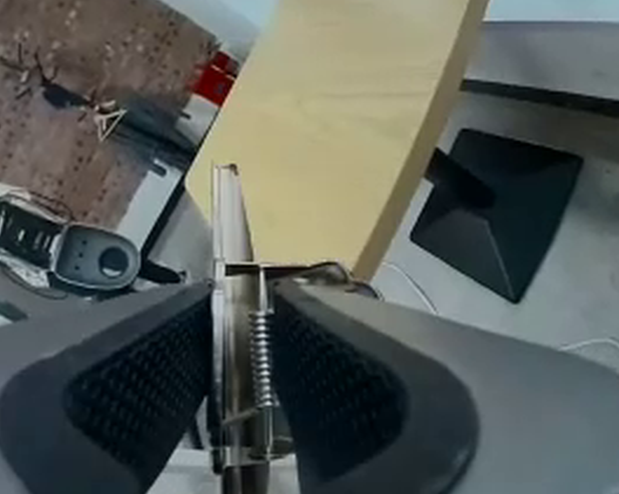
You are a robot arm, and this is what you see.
**Question:** In terms of distance from the camera, does point <310, 235> exceed point <514, 254>? Answer yes or no.
**Answer:** No.

**Question:** In terms of distance from the camera, does point <139, 125> exceed point <55, 97>? Answer yes or no.
**Answer:** Yes.

**Question:** In terms of distance from the camera, does point <118, 148> exceed point <48, 36>? Answer yes or no.
**Answer:** Yes.

**Question:** Estimate depth: point <59, 76>. Answer in m. Roughly is fine. Leave out the unit.
**Answer:** 2.1

